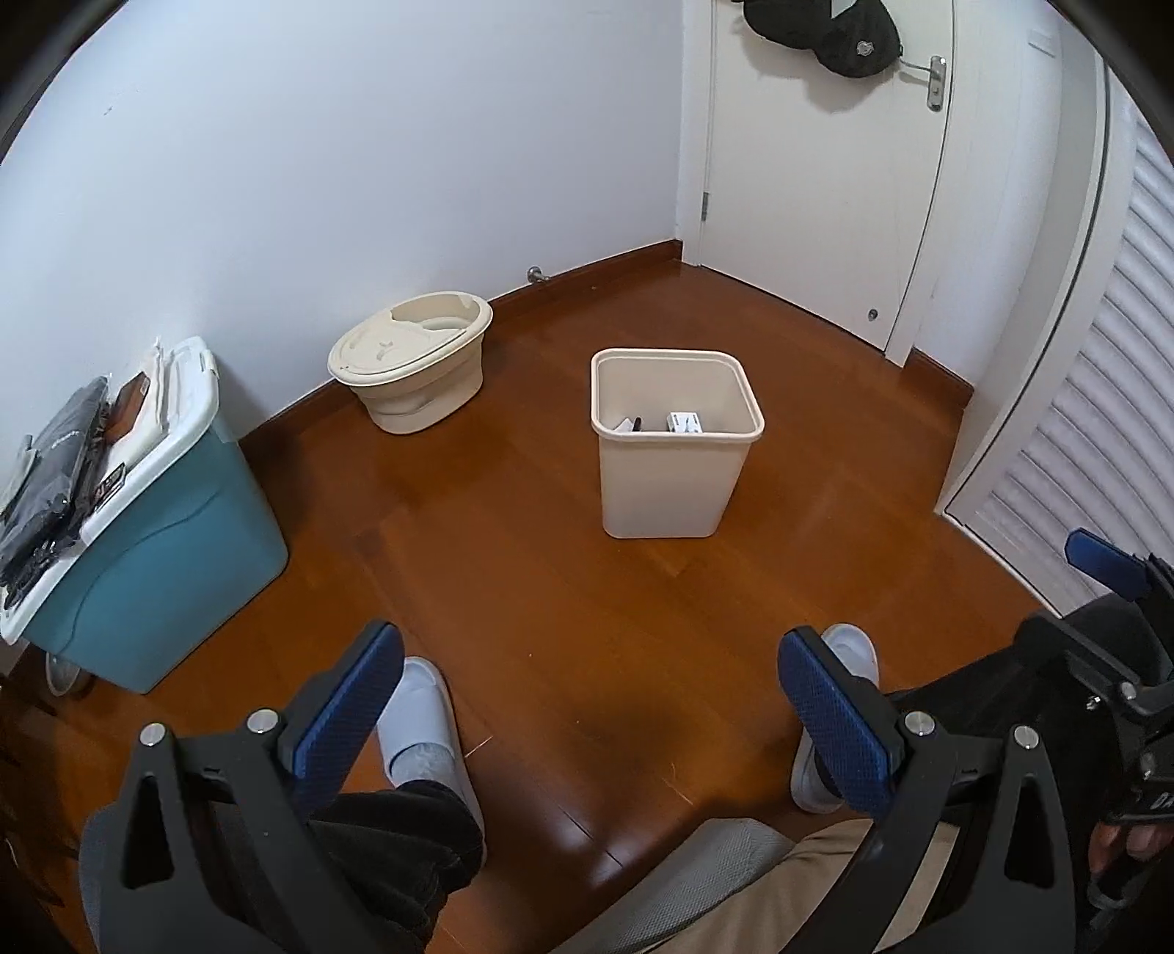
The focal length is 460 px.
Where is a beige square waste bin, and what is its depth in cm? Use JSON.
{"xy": [676, 448], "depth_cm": 59.1}
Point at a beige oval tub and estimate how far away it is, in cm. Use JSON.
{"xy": [415, 360], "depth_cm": 79.9}
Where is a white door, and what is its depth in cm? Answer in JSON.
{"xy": [822, 184], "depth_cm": 96.0}
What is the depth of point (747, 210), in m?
1.205
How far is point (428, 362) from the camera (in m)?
0.799
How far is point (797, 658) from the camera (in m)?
0.097
